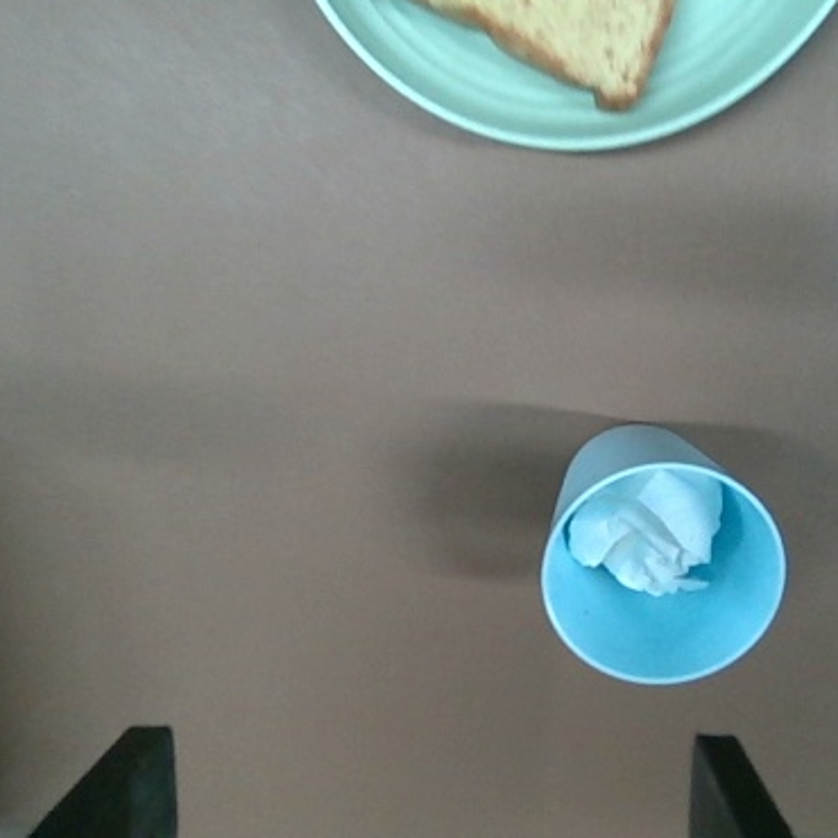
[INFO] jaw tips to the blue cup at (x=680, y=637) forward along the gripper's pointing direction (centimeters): 14.2
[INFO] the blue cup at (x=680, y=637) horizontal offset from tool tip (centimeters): right 7.7
